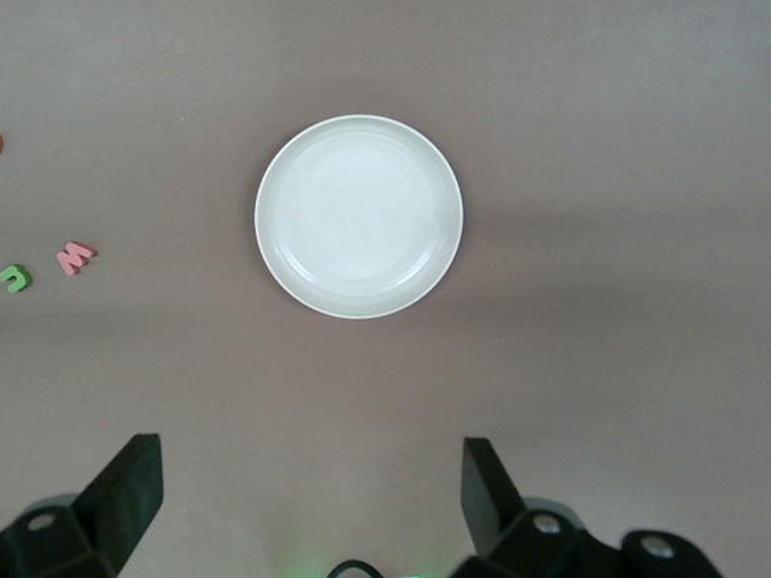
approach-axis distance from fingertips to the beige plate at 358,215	13.8 inches
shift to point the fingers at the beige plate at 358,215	0.9 inches to the right, then 2.6 inches up
